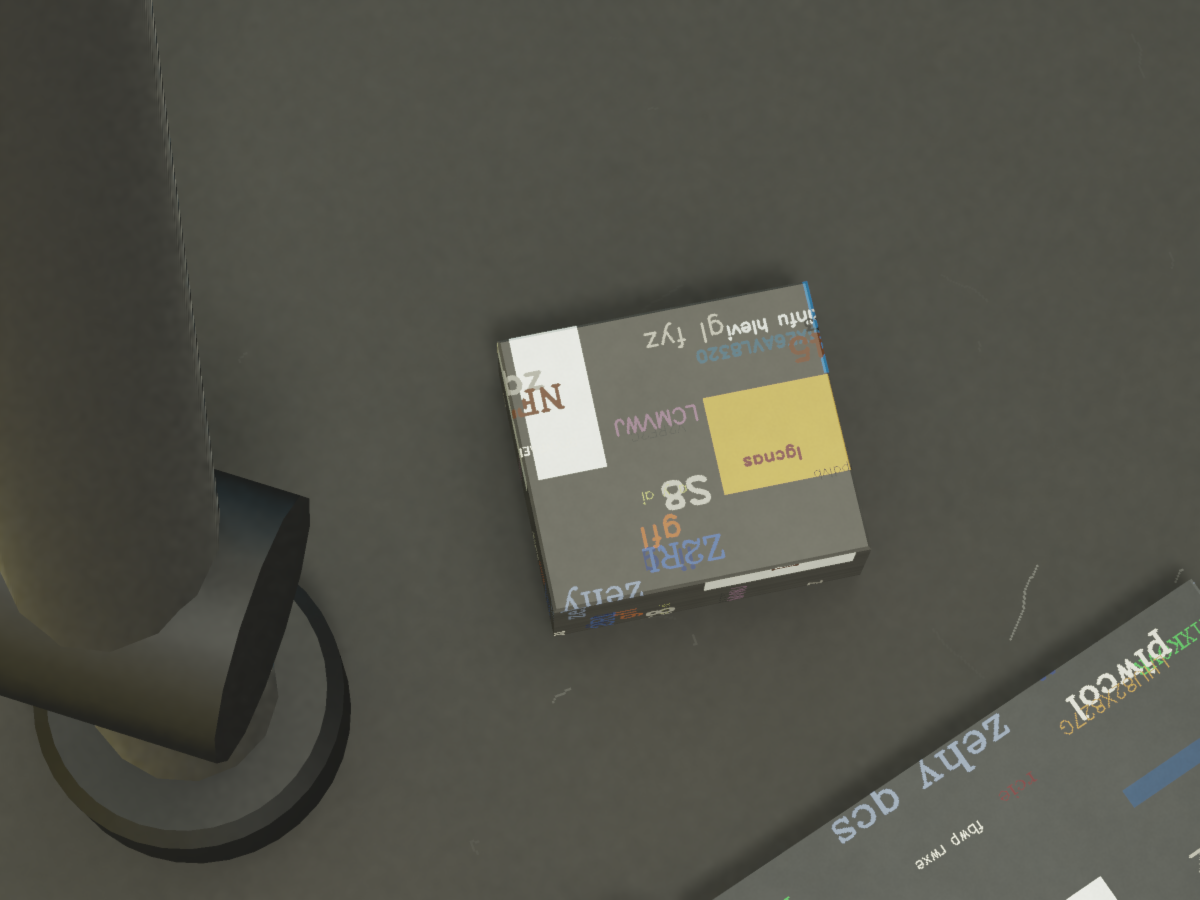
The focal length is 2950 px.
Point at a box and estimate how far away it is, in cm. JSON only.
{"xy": [682, 458], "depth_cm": 76.1}
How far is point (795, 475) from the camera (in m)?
0.760
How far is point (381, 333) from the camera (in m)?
0.800
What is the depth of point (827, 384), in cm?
76.7
